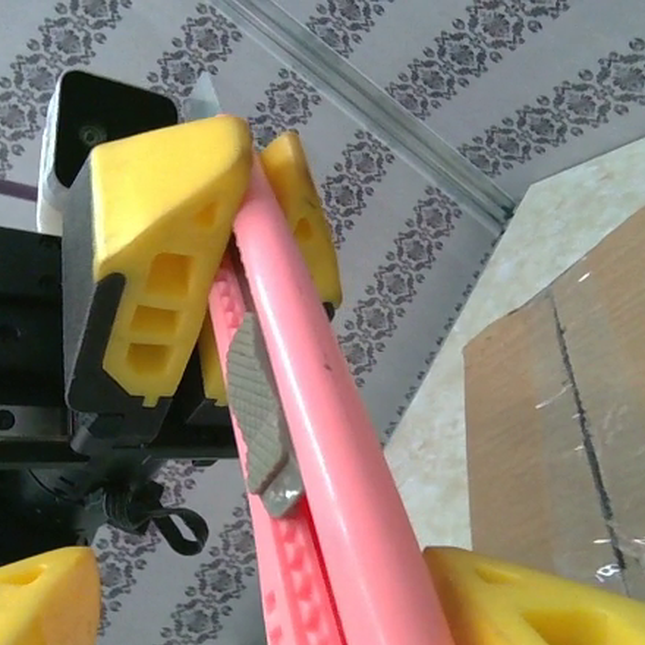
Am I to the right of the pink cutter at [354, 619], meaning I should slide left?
no
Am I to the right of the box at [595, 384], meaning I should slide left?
no
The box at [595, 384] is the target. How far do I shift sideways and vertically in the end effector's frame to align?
15.4 centimeters to the right, 5.1 centimeters down
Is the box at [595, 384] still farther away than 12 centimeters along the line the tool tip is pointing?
yes
